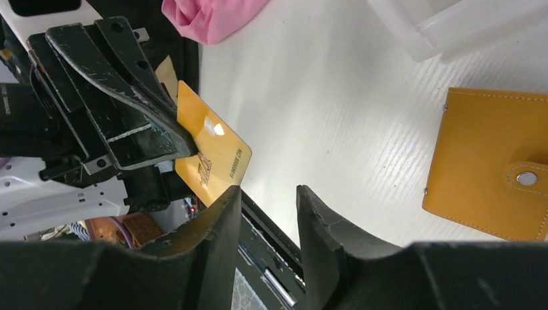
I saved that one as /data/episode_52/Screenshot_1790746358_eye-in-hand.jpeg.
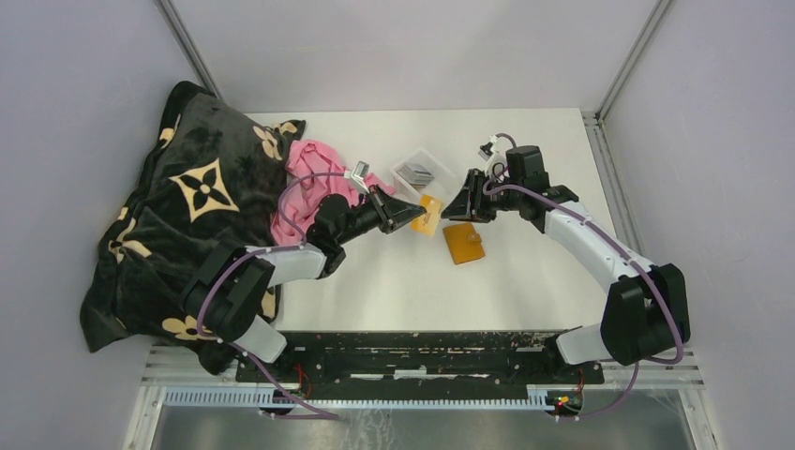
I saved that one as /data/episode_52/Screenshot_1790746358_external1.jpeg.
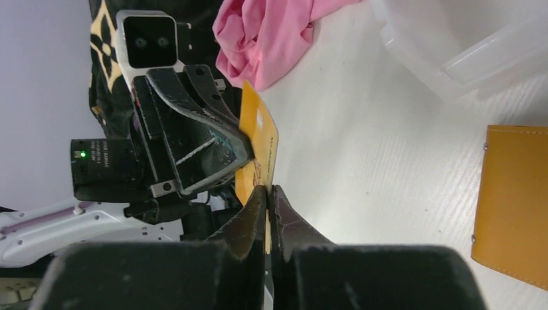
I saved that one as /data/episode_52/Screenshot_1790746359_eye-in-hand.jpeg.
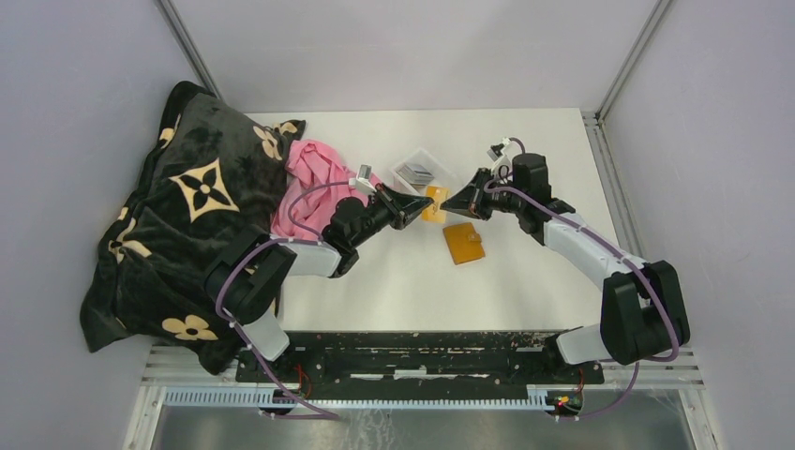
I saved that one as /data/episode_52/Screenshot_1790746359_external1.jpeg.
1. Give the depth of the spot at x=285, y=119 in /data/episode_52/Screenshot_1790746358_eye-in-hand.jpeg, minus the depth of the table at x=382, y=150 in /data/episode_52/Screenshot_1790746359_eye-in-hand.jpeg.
80 millimeters.
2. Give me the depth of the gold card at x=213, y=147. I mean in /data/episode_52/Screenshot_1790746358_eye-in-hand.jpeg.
153 millimeters.
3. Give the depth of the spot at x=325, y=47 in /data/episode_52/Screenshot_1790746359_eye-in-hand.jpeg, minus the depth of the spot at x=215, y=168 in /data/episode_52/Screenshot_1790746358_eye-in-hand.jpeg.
207 millimeters.
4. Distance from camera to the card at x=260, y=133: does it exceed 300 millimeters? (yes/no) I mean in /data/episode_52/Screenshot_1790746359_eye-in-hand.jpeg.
No.
